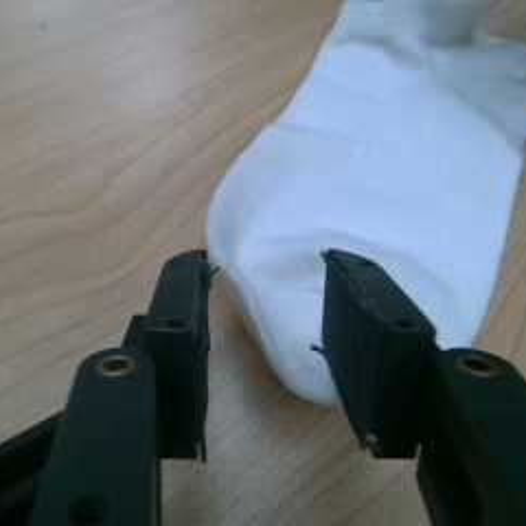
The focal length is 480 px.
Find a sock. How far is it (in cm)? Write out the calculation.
Pixel: (375, 176)
Opposite edges: (250, 147), (504, 236)
Apparent size = √((504 - 250)² + (236 - 147)²) = 269 px
Physical size ≈ 7.9 cm
Distance = focal length · physical size / apparent size = 480 · 7.9 / 269 = 14.1 cm
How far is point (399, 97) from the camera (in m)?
0.169
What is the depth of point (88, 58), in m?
0.184
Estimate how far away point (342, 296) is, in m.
0.086
